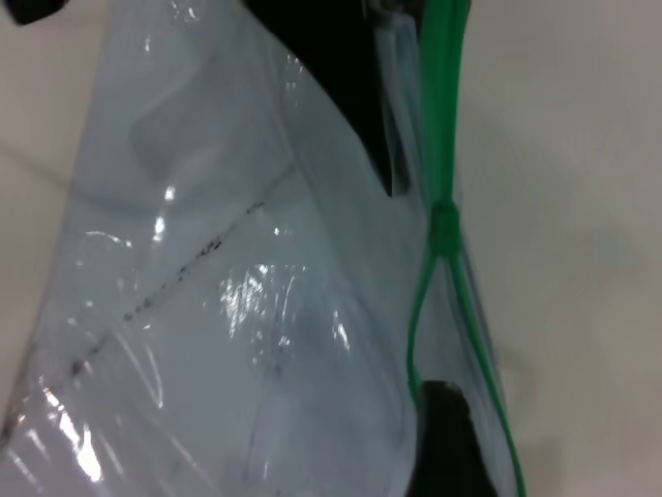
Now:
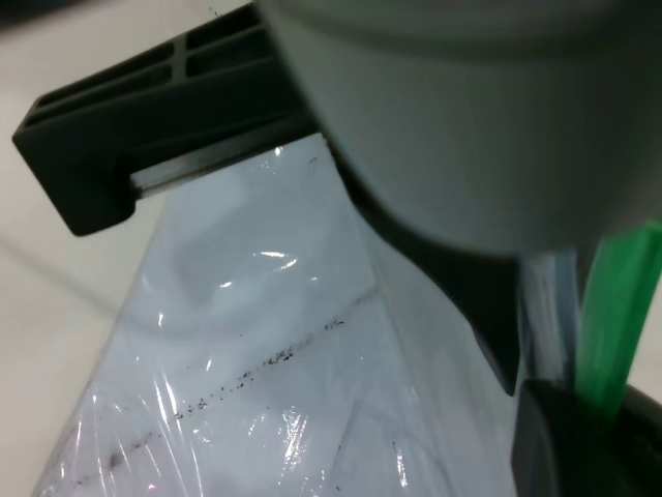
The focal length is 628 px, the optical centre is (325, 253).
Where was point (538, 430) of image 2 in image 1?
on the gripper
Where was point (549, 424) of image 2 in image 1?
on the gripper
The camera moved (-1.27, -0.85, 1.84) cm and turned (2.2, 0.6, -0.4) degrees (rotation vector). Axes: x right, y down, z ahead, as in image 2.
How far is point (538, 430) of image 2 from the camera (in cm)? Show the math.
In image 1: it moves with the camera, so can't triangulate
Depth ≈ 10.3 cm
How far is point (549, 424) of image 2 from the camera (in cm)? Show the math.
In image 1: it moves with the camera, so can't triangulate
Depth ≈ 10.3 cm
